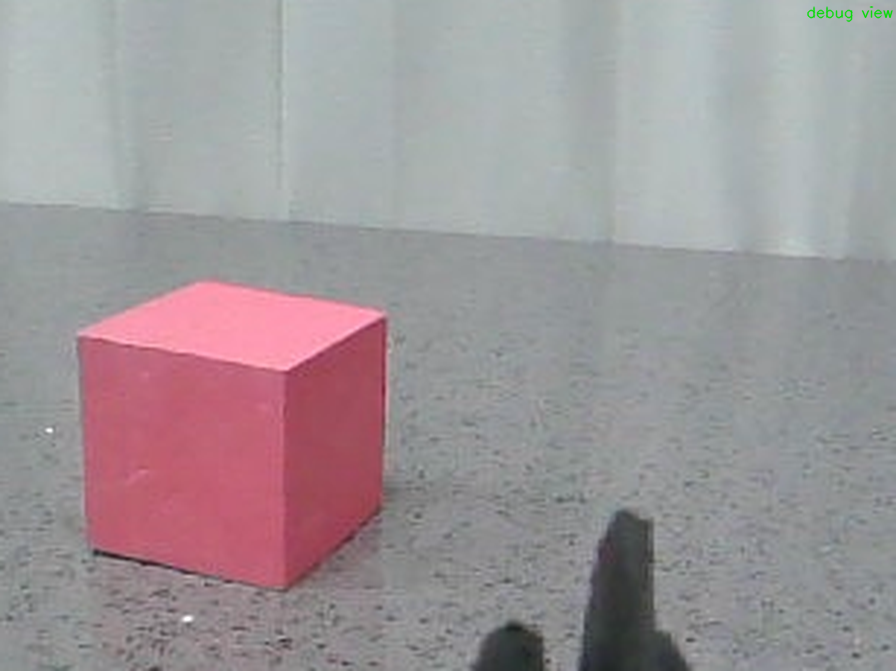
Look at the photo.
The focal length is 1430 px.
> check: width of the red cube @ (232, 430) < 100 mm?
yes
